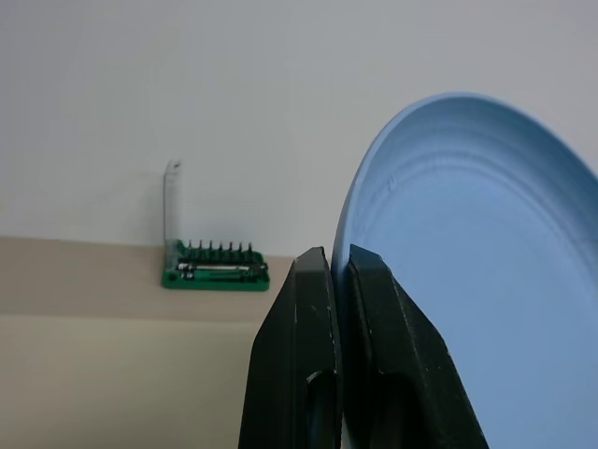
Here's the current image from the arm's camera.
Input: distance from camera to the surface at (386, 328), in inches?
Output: 2.6 in
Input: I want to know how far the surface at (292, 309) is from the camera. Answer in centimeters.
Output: 6.9 cm
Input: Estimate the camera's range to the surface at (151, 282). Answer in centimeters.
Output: 52.9 cm
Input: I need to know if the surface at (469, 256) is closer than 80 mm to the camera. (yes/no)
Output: No
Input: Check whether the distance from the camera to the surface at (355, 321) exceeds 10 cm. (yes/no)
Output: No
